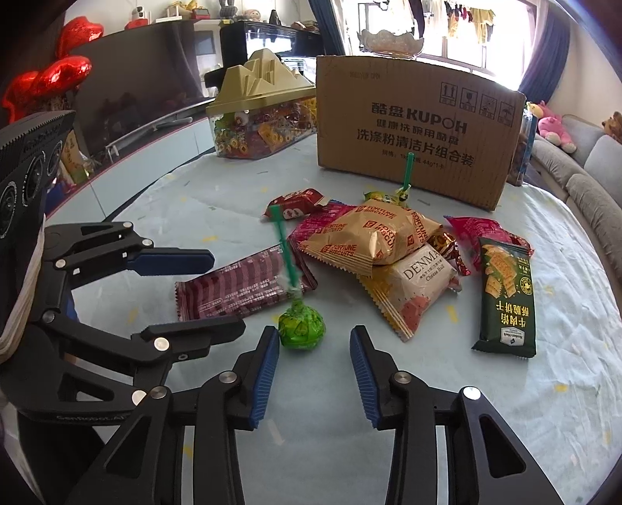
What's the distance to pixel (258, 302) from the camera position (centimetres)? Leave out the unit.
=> 14.4
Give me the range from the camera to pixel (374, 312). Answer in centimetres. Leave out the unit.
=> 14.3
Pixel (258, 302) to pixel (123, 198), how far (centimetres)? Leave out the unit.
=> 115.1
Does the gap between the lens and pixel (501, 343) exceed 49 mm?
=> yep
